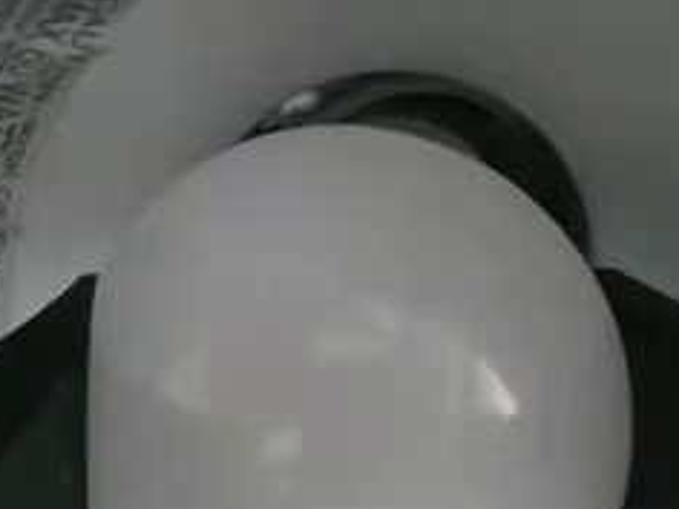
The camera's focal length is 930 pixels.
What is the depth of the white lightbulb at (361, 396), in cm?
8.3
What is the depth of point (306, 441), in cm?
7.8
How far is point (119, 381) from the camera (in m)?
0.082
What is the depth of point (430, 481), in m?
0.077
